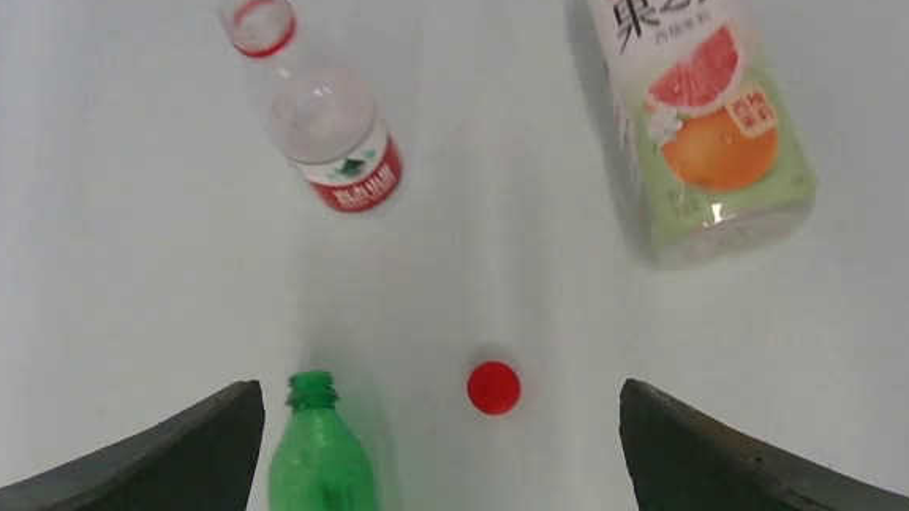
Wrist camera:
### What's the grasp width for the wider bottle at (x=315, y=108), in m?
0.053 metres.

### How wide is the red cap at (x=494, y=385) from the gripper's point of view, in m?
0.032 metres.

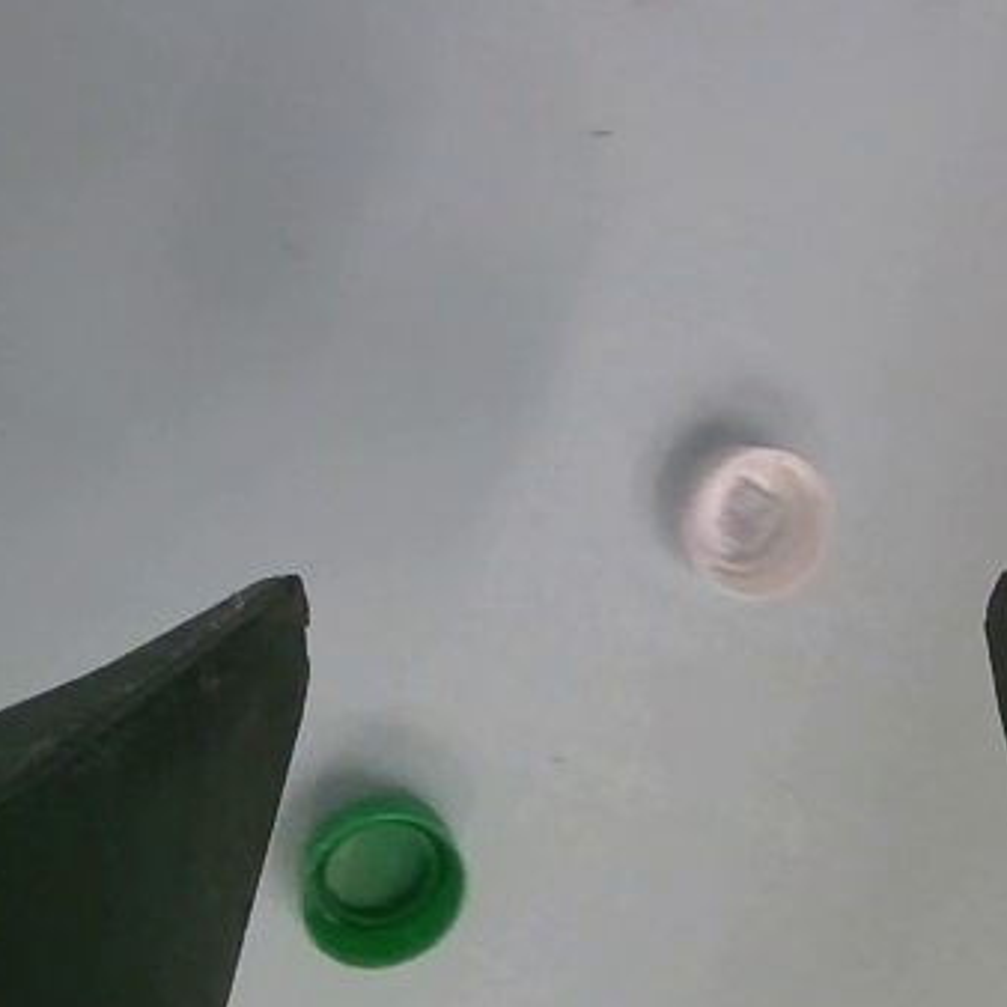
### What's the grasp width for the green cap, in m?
0.029 metres.

